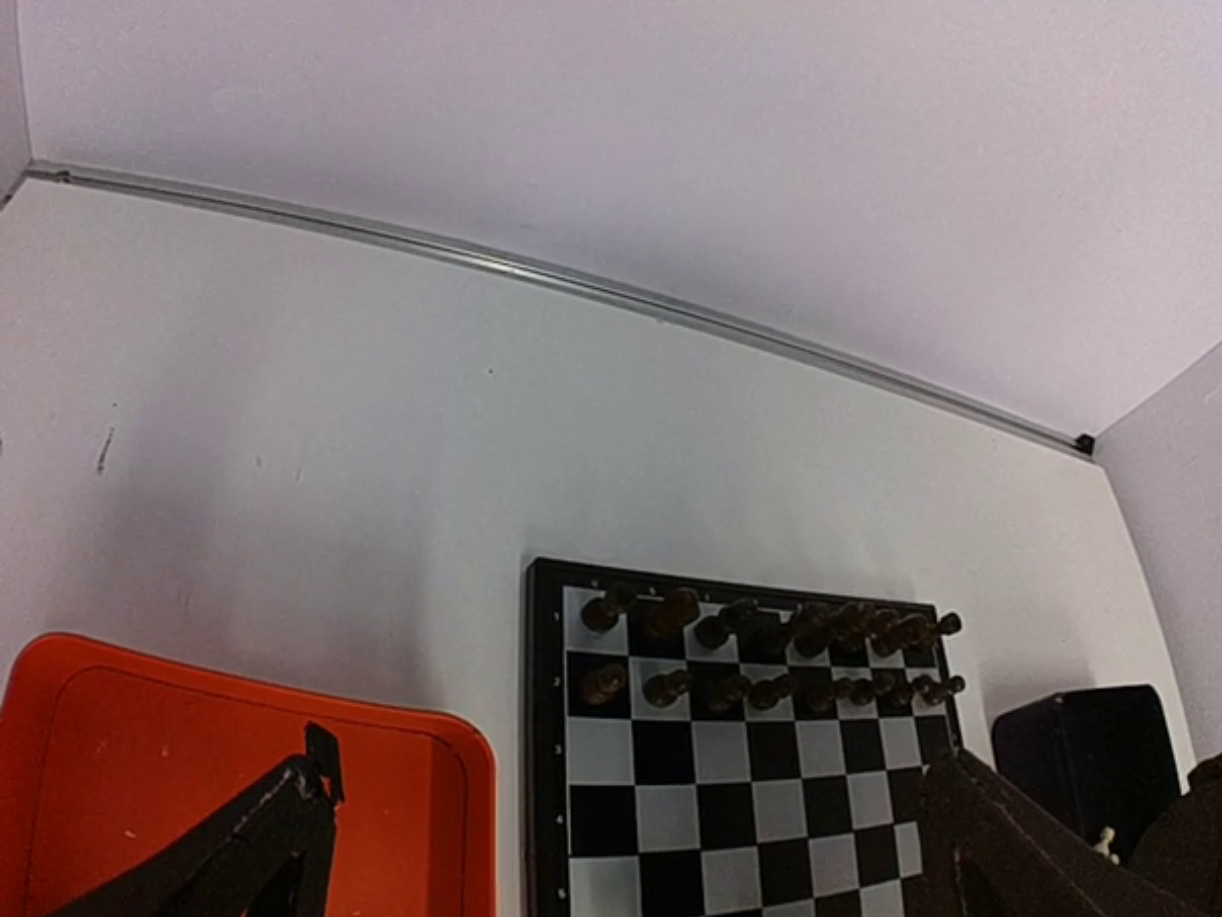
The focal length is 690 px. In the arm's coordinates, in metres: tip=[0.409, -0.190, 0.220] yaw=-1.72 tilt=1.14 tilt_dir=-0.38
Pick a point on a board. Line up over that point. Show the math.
Board: pixel (690, 826)
Where the gripper would land: (401, 849)
Gap right in the picture ≈ 0.129 m
Gap up in the picture ≈ 0.019 m
Picture right, in the arm's axes = (cos(yaw), sin(yaw)) = (cos(-1.72), sin(-1.72)) = (-0.149, -0.989)
Picture up, in the arm's axes = (-sin(yaw), cos(yaw)) = (0.989, -0.149)
Move = gap right * picture right + gap up * picture up = 0.129 * (-0.149, -0.989) + 0.019 * (0.989, -0.149) = (0.000, -0.130) m
Goal = tip + move = (0.409, -0.190) + (0.000, -0.130) = (0.409, -0.320) m
Distance to move = sqrt(0.000^2 + (-0.130)^2) = 0.130 m
Lined up to begin with (within 0.02 m)? 0.130 >= 0.02, so no
